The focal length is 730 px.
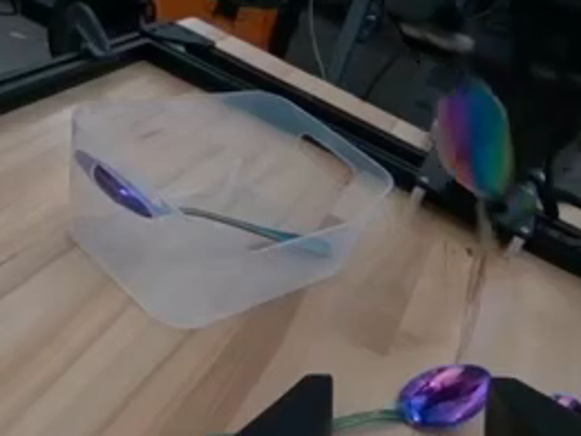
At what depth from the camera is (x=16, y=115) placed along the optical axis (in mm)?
588

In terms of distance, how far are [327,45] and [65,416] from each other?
10.208 feet

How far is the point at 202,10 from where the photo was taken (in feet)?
8.416

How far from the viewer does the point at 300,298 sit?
1.667ft

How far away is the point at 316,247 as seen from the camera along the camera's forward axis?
0.564 meters

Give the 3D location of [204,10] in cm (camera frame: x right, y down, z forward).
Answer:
(-28.4, -69.7, 256.4)

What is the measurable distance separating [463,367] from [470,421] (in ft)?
0.117

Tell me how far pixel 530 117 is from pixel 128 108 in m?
0.392

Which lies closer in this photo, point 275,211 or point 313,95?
point 275,211

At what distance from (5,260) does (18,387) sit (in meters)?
0.102

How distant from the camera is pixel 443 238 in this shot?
2.167 feet

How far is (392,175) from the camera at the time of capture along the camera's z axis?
0.718 metres

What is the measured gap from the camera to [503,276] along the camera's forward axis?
63.7 centimetres

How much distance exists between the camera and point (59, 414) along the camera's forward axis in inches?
14.09

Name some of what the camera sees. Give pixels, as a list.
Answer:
- clear container (215,195)

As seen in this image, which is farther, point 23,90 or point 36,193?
point 23,90

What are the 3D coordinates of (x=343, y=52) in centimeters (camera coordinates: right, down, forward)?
(22.6, -68.6, 310.3)

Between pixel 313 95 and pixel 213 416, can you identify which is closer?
pixel 213 416
